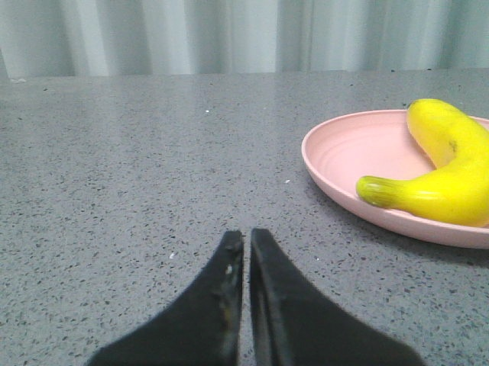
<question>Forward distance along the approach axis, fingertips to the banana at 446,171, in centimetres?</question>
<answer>Estimated 11.1 centimetres.</answer>
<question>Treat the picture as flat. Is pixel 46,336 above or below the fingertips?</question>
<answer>In the picture, pixel 46,336 is below the fingertips.</answer>
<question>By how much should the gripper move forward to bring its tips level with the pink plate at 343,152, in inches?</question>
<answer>Approximately 8.6 inches.</answer>
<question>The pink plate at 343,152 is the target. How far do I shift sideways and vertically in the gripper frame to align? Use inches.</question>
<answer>Move 3.6 inches right and 1.3 inches down.</answer>
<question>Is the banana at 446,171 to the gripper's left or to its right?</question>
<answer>Going by the photo, right.</answer>
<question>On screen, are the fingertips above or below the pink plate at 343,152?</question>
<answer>In the photo, the fingertips are below the pink plate at 343,152.</answer>
